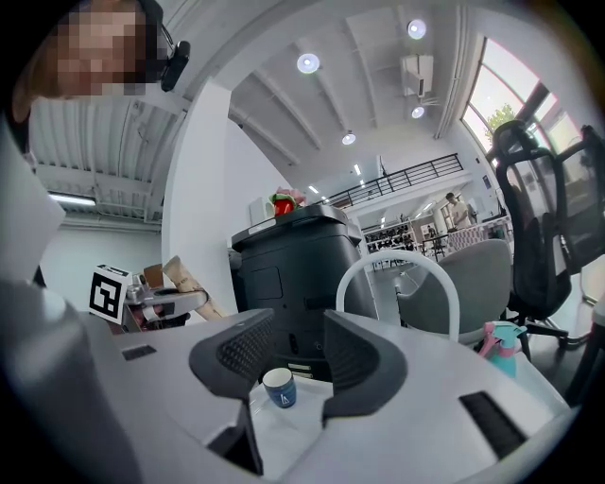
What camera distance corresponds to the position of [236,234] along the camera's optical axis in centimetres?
56.2

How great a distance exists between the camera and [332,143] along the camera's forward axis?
16.960 ft

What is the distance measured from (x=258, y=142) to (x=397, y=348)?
6269 millimetres

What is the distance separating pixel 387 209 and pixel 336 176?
8.656 feet

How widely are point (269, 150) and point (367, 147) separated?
3994 mm

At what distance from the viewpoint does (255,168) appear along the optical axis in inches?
98.90

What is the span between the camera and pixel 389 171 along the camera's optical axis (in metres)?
5.186

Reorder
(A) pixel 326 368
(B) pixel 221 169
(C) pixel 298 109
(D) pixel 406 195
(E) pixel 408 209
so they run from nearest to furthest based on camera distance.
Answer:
(A) pixel 326 368, (B) pixel 221 169, (C) pixel 298 109, (D) pixel 406 195, (E) pixel 408 209

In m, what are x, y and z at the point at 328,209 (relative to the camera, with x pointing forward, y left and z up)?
(0.479, -0.090, 0.100)

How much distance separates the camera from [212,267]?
0.501 meters

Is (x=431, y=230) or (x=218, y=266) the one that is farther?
(x=431, y=230)

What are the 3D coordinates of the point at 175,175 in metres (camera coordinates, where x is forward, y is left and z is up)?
(0.433, 0.511, 0.254)

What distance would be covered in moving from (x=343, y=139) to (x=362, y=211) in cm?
294.8

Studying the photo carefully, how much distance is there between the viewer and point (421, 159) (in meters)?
4.195

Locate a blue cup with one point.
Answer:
(277, 388)

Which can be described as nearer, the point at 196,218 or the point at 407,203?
the point at 196,218

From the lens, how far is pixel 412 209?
16.717 feet

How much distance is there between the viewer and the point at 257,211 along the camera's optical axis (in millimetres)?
1977
